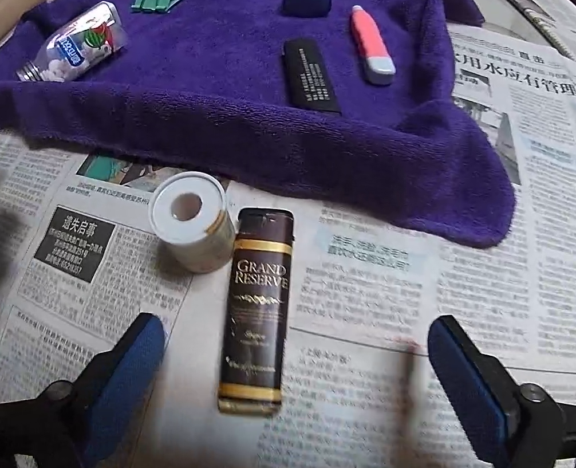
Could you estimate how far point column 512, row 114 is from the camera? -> Approximately 185 millimeters.
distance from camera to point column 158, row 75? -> Around 193 millimeters.
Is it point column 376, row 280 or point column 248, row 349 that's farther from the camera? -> Point column 376, row 280.
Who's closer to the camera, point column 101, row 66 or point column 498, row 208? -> Point column 498, row 208 is nearer.
